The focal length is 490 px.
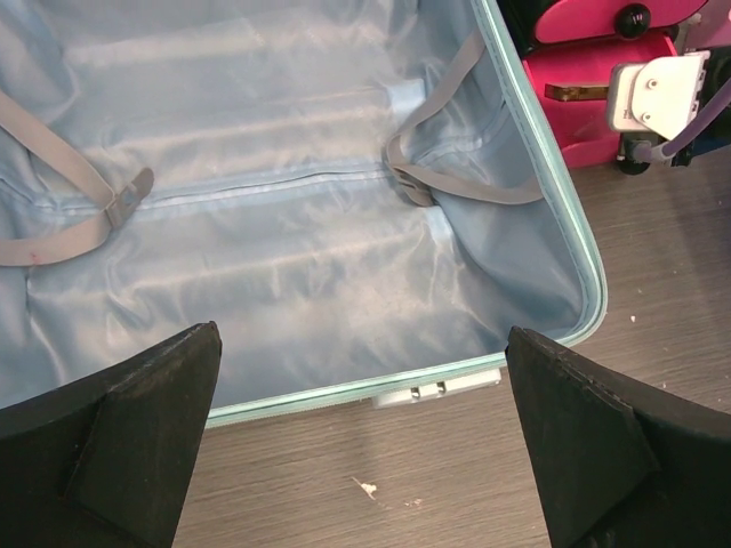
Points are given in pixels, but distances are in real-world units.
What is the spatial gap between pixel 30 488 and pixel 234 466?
13.00 inches

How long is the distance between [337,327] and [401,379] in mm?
128

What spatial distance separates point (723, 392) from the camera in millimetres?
422

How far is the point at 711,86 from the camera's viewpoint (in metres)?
0.327

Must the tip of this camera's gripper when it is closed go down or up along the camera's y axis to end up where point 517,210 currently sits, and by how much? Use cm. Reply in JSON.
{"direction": "up", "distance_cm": 6.8}

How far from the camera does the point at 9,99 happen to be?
387 millimetres

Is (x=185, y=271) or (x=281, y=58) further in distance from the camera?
(x=281, y=58)

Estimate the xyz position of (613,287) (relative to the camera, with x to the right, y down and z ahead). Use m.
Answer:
(0.229, 0.012, 0.450)

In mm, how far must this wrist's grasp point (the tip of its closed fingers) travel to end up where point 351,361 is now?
251

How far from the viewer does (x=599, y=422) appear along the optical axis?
9.0 cm

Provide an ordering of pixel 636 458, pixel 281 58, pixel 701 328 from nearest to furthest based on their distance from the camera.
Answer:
pixel 636 458 → pixel 701 328 → pixel 281 58

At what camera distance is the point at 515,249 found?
1.236 feet

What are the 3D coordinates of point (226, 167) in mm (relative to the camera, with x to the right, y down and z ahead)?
(-127, -98, 451)

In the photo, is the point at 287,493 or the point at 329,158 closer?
the point at 287,493

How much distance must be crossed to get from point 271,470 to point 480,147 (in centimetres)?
31.5

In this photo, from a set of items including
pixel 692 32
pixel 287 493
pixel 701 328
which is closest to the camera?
pixel 287 493

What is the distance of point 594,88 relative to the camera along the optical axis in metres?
0.438

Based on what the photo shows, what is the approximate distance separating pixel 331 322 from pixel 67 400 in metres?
0.317

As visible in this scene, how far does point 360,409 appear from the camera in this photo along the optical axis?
0.393m

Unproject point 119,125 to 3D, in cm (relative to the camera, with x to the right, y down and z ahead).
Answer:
(-22.3, -13.5, 44.6)

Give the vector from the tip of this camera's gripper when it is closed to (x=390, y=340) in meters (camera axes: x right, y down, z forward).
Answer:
(0.022, 0.035, 0.252)

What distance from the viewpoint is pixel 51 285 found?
14.92 inches

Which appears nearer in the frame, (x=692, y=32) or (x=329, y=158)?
(x=329, y=158)

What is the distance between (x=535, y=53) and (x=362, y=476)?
1.449ft

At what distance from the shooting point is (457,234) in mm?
412

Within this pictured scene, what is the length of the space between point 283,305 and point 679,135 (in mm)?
311

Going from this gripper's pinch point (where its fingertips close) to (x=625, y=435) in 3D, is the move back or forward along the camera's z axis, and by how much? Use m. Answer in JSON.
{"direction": "back", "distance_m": 0.069}
